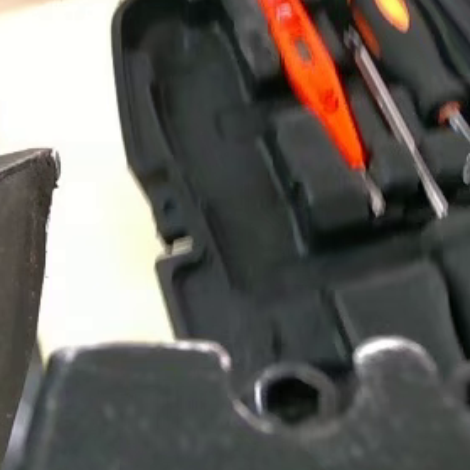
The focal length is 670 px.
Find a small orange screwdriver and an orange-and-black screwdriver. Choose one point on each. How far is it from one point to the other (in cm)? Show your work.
Small orange screwdriver: at (315, 83), depth ~ 25.6 cm
Orange-and-black screwdriver: at (393, 32), depth ~ 27.2 cm
Difference across the image ~ 4.0 cm
Depth difference = 27.2 - 25.6 = 1.6 cm
Total distance = sqrt(difference across the image**2 + depth difference**2) = sqrt(4.0**2 + 1.6**2) = 4.3 cm
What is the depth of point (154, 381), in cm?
5.0
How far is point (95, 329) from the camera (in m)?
0.219
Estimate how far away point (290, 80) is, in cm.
26.6
